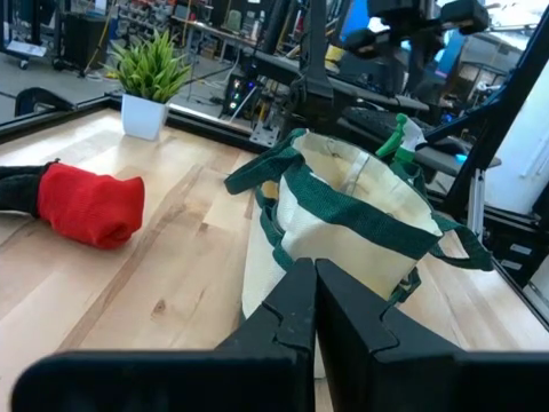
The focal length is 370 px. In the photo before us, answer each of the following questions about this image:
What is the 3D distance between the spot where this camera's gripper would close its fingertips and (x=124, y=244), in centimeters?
22.4

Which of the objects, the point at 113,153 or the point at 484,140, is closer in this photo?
the point at 113,153

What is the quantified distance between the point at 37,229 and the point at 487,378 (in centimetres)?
31.0

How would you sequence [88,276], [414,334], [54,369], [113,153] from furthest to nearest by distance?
[113,153] > [88,276] > [414,334] > [54,369]

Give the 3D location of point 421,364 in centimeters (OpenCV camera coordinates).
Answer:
(1.7, 1.8, 4.2)

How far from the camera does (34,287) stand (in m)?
0.234

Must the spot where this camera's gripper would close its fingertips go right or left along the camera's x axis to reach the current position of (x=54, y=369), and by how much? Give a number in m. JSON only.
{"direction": "left", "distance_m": 0.033}

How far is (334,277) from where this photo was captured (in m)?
0.090

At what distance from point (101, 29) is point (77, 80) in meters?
0.654

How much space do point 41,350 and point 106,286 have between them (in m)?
0.056

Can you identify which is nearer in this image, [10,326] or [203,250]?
[10,326]

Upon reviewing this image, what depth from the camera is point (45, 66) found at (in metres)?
2.656

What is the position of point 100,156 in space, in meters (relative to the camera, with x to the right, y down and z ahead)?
(-0.180, -0.051, 0.384)

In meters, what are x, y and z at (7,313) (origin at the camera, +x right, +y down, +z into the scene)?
(-0.155, 0.062, 0.216)

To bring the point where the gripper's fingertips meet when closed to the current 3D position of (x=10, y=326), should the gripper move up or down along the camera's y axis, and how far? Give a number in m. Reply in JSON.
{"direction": "down", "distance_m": 0.048}

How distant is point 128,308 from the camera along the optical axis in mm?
243

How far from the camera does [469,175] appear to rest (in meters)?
0.731

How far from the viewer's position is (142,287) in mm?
260

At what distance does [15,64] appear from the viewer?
8.270ft

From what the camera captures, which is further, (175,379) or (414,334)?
(414,334)

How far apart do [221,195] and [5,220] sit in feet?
0.614

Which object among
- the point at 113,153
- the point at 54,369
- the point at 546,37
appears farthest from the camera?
the point at 546,37

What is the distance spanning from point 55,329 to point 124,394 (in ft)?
0.720

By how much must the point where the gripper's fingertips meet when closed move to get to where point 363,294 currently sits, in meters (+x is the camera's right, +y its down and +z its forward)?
(0.007, -0.001, -0.030)

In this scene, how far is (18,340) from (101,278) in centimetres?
6.1

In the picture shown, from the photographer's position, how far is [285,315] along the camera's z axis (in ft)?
0.229

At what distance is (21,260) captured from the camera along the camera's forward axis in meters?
0.249
